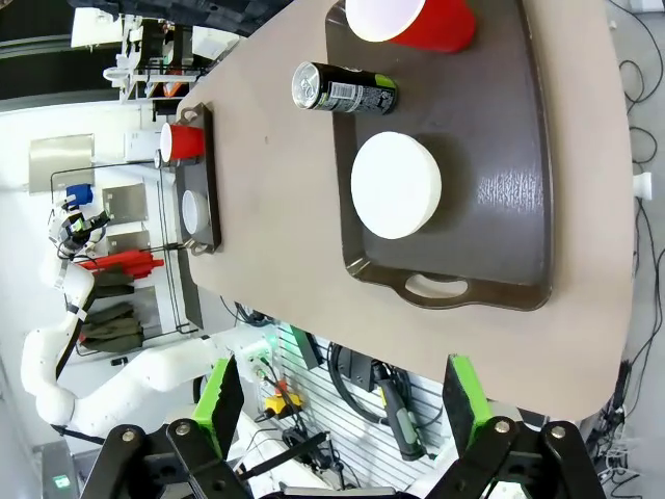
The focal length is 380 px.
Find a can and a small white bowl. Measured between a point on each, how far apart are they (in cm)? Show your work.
Can: pixel (324, 87), depth ≈ 35.4 cm
Small white bowl: pixel (194, 203), depth ≈ 92.9 cm
Offset in the image plane ≈ 35.2 cm
Depth offset = 92.9 - 35.4 = 57.5 cm
Distance = √(offset in the image plane² + depth offset²) = √(35.2² + 57.5²) = 67.4 cm
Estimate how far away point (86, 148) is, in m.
3.428
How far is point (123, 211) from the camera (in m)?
3.838
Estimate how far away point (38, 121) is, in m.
3.035
